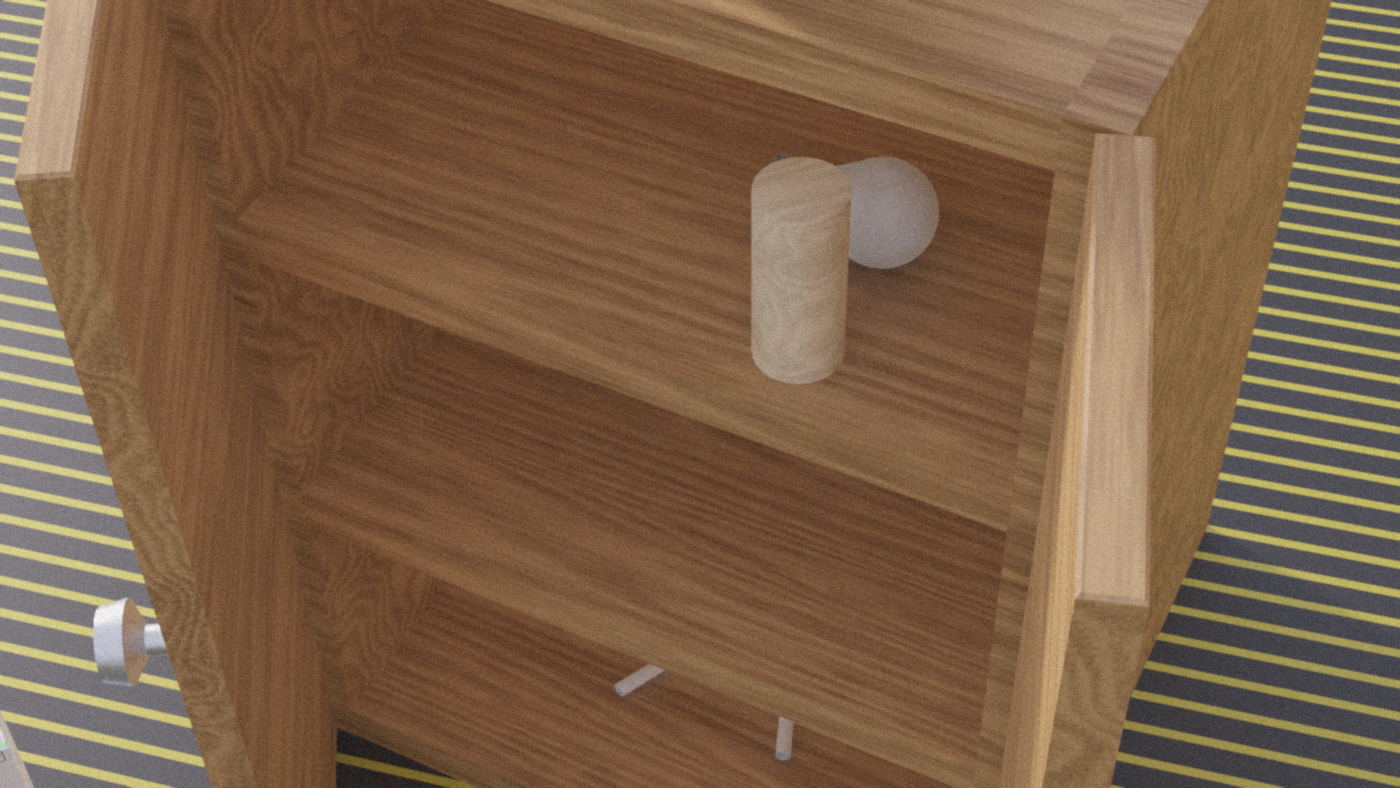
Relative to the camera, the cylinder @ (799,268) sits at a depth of 23.8 inches.
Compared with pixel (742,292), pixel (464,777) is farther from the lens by 8.6 inches.
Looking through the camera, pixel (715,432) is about 31.9 inches away.
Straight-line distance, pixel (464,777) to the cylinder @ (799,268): 14.2 inches.
